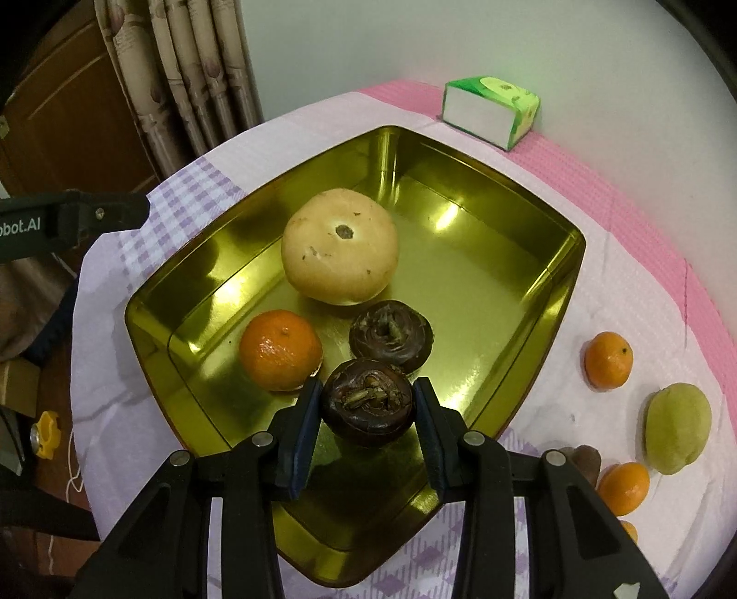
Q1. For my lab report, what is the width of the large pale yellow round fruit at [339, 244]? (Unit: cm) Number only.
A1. 6

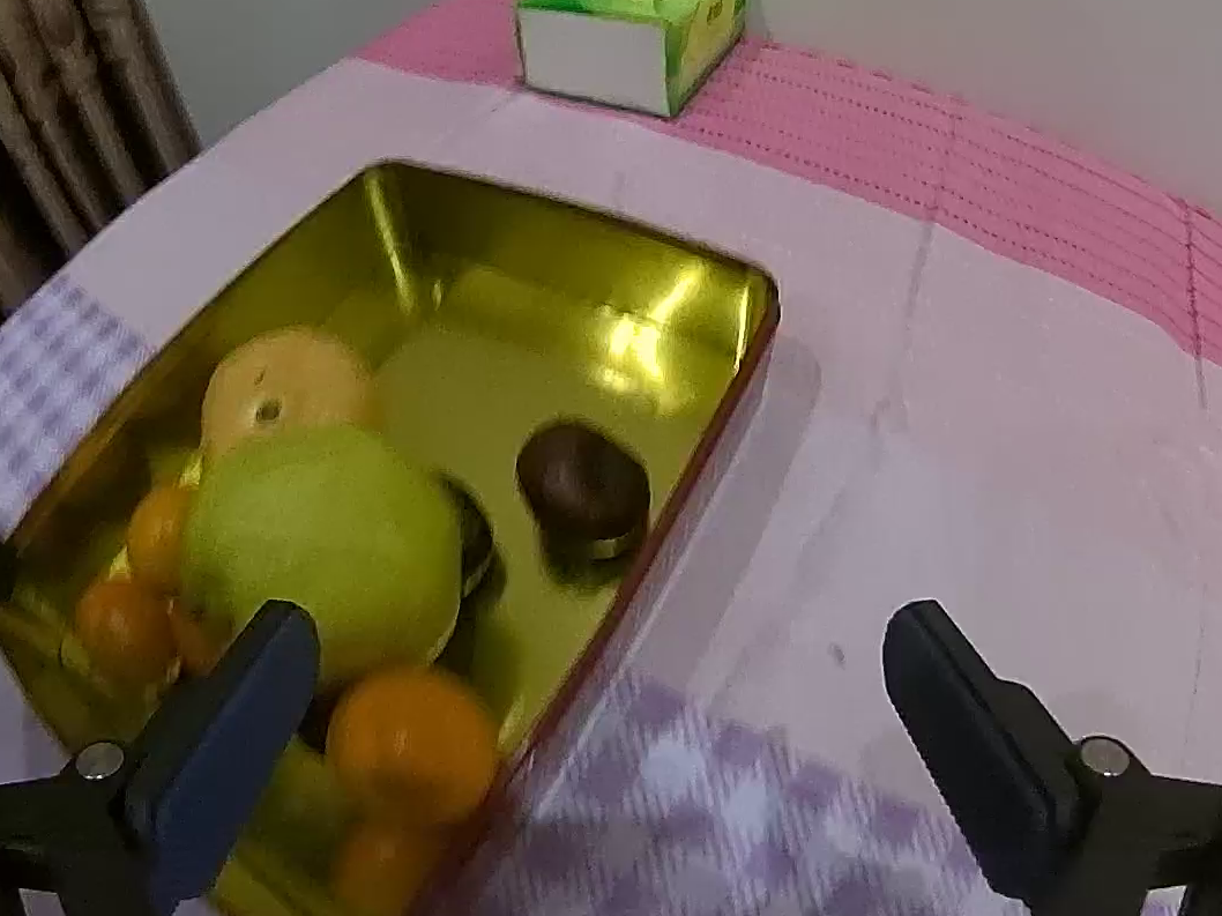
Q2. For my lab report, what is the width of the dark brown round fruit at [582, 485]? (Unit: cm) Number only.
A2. 3

